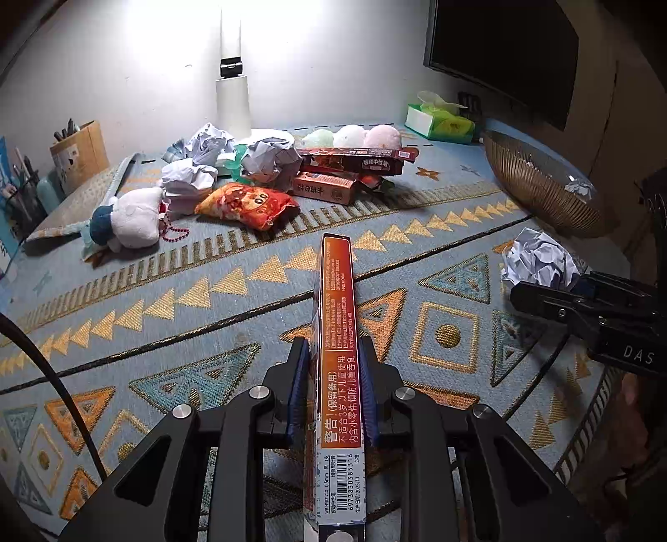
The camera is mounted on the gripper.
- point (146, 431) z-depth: 9.2 cm
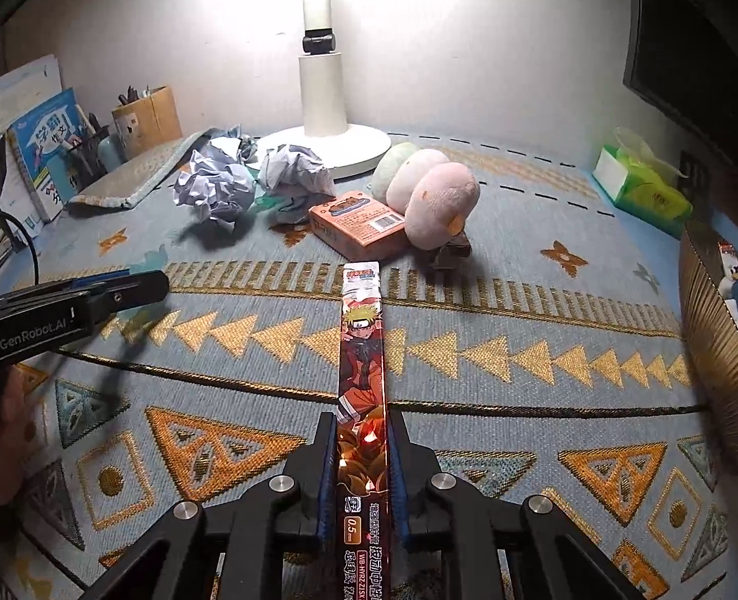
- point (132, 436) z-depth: 11.3 cm
